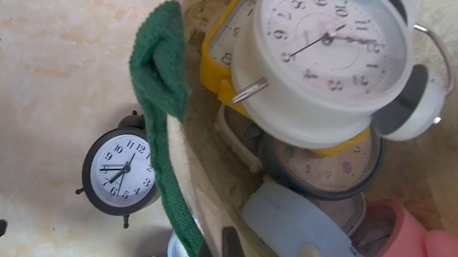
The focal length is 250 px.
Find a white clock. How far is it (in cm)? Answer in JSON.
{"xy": [325, 45], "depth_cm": 15.0}
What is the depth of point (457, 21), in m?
0.175
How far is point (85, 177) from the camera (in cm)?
26.6
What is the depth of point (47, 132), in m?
0.312
